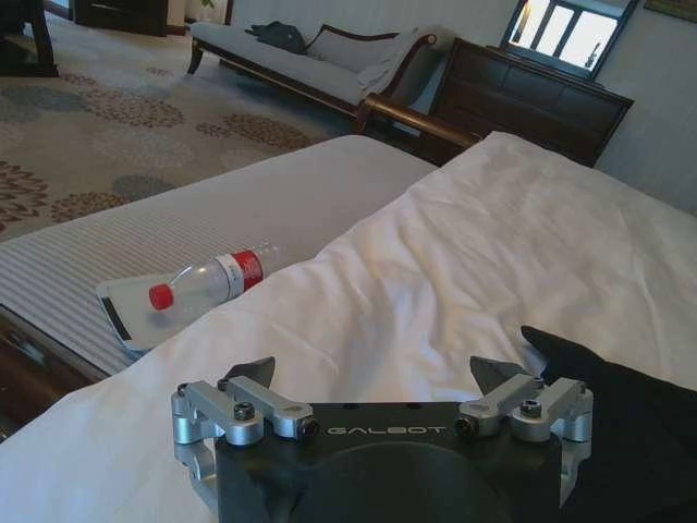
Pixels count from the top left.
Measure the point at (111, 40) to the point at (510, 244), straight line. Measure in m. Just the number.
3.80
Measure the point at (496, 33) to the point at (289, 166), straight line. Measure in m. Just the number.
2.56
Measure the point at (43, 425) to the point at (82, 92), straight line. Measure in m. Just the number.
2.59
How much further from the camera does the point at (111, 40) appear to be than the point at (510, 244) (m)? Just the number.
2.68
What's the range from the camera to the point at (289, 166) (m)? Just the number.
1.14
